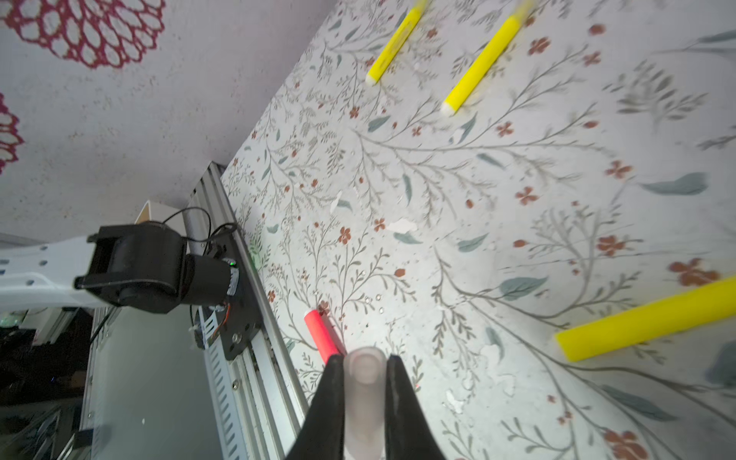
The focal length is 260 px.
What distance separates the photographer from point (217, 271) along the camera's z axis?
33.3cm

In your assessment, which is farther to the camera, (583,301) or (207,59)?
(207,59)

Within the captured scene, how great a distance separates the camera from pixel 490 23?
267 millimetres

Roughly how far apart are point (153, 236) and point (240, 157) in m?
0.264

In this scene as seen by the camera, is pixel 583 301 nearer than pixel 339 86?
Yes

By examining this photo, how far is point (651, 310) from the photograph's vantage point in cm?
14.0

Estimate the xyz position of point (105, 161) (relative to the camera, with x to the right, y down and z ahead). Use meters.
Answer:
(-0.485, -0.108, 0.478)

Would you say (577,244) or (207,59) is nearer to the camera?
(577,244)

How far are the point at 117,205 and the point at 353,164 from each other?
536 mm

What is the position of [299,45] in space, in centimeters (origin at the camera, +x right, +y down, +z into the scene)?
(-14.0, -35.3, 54.6)

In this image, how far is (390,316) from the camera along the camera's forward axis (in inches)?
9.20

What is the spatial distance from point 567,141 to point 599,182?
0.123 ft

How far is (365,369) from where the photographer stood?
0.083 metres

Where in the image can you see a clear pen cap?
(364, 382)

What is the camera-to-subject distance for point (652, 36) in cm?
18.5

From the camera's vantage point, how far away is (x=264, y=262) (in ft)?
1.185

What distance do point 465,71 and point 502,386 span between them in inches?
10.52

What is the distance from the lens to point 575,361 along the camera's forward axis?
6.20 inches
